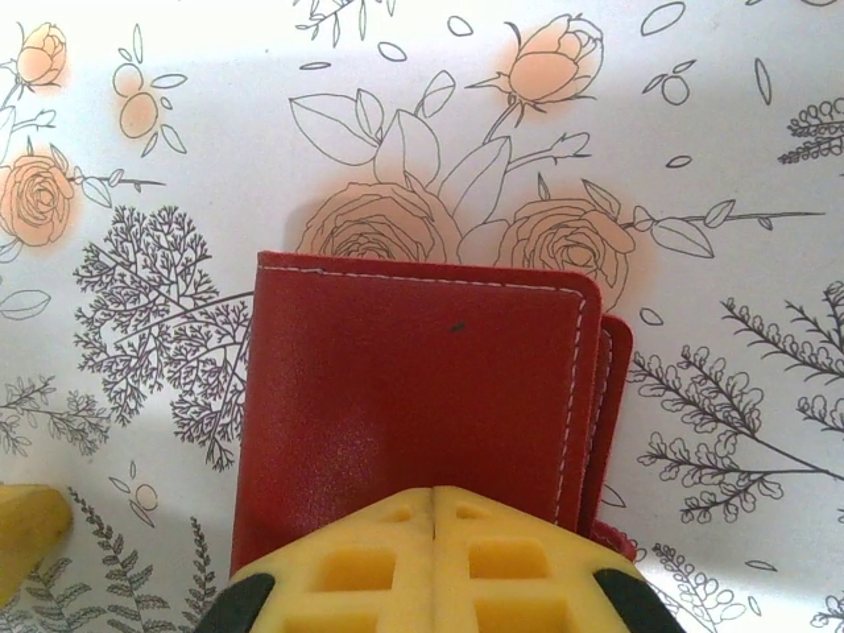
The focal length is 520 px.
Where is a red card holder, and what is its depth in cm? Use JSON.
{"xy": [400, 375], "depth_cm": 9.7}
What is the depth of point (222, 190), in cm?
12.8
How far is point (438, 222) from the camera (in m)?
0.112
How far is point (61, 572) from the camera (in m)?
0.150
